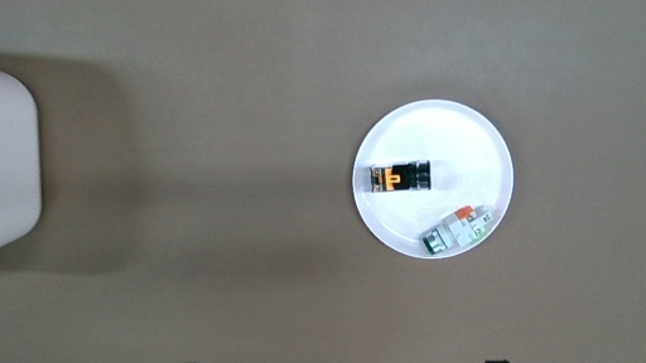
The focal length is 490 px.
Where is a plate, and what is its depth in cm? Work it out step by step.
Pixel: (440, 131)
Edge pixels: (353, 178), (512, 178)
Apparent size = 512 - 353 = 159 px
Real size ≈ 18.3 cm
Distance = focal length * real size / apparent size = 490 * 18.3 / 159 = 56.4 cm
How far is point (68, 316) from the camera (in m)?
0.61
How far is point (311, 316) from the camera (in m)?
0.61
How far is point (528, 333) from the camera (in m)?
0.61
